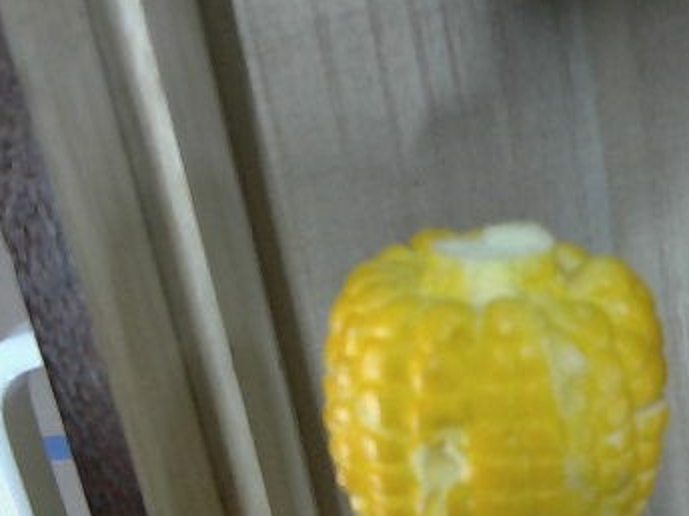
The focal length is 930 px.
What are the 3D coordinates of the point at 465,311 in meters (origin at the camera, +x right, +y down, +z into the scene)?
(0.016, 0.007, 0.123)

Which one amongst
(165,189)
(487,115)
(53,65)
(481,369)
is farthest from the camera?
(487,115)

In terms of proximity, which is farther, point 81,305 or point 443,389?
point 81,305

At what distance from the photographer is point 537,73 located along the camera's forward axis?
0.192 m

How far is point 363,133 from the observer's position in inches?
7.81

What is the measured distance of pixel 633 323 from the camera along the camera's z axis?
12.7cm

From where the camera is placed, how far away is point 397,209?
8.00 inches

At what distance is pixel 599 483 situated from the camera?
0.391 feet

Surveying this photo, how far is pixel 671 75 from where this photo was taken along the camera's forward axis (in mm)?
189

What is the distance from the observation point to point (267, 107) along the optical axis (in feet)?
0.648

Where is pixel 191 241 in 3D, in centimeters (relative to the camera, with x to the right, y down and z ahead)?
(-2.8, -0.3, 17.3)

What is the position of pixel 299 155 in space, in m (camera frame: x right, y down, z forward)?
(-0.010, -0.022, 0.201)

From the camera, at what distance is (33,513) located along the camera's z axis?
0.616ft

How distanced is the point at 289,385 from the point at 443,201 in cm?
5.5

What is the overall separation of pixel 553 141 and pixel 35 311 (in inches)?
4.35

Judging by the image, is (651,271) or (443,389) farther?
(651,271)

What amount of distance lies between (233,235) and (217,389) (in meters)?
0.032

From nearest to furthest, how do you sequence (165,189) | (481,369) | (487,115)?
(481,369), (165,189), (487,115)

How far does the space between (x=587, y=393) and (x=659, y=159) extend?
9.4cm

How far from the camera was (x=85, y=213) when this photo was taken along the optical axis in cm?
14.4
